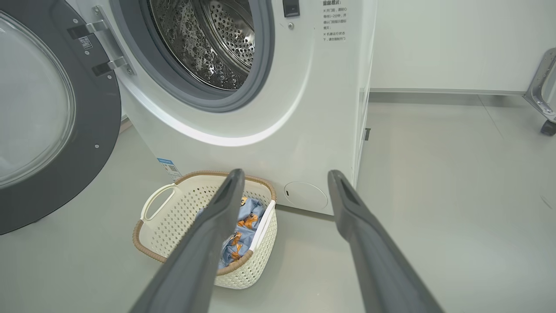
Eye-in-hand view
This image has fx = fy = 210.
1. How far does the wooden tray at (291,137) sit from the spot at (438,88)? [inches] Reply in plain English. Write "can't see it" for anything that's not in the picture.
can't see it
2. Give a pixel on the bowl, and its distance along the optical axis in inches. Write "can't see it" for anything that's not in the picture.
can't see it
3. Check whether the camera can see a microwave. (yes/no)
No
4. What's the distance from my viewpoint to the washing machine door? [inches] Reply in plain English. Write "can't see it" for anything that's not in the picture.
Its depth is about 16.6 inches.
